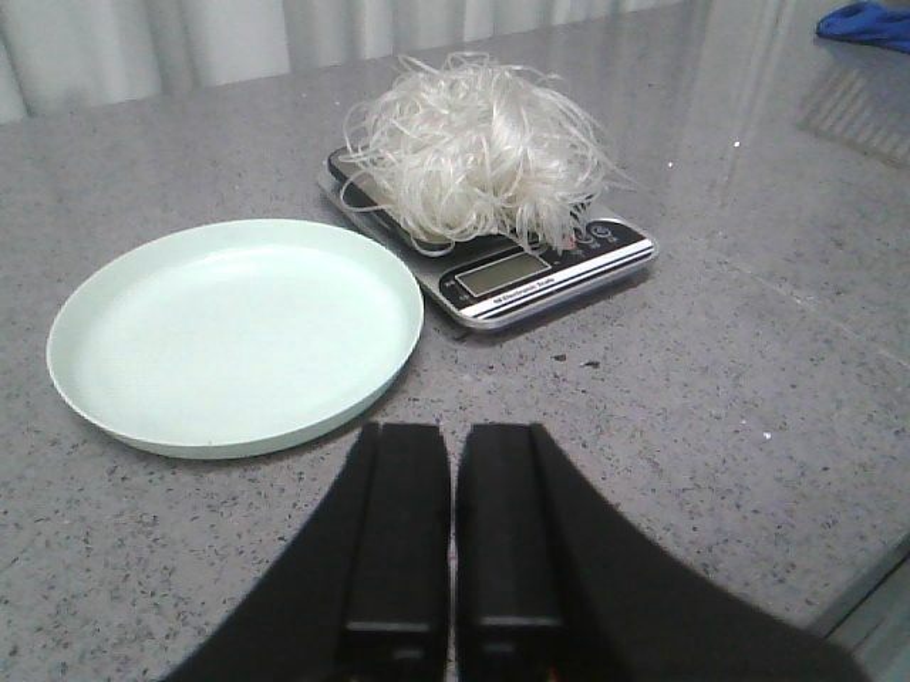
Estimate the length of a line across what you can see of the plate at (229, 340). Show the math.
Physical size ≈ 17.7 cm
Edge pixels: (47, 362), (421, 316)
Size in pixels = √((421 - 47)² + (362 - 316)²) = 377 px
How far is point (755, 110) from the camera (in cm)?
66.8
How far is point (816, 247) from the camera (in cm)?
46.9
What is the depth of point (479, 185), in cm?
37.7
